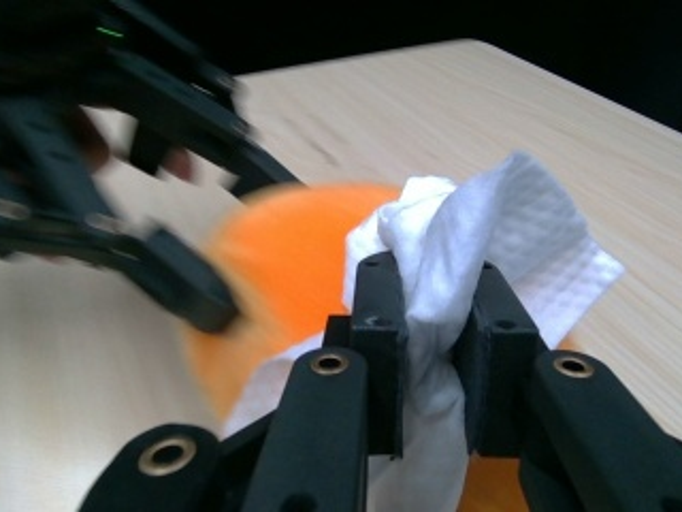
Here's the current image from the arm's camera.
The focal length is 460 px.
Query: Tell me how far into the scene the white wipe near 465,250 sits, measured from the camera.
Result: Depth: 8.3 cm.
Query: From the camera, how far is the spot at pixel 599,225?
Result: The depth is 32.3 cm.
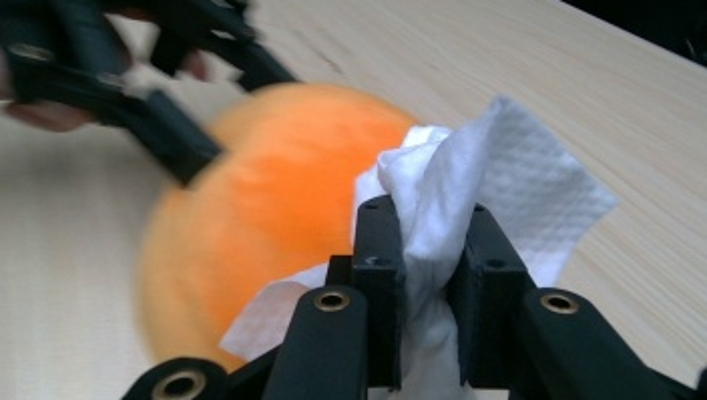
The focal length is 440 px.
Query: Tell me how far into the scene the blurred ball near 260,208 sits, measured from the camera.
Result: Depth: 12.8 cm.
Query: From the camera, how far is the wipe near 511,177?
Result: The depth is 10.2 cm.
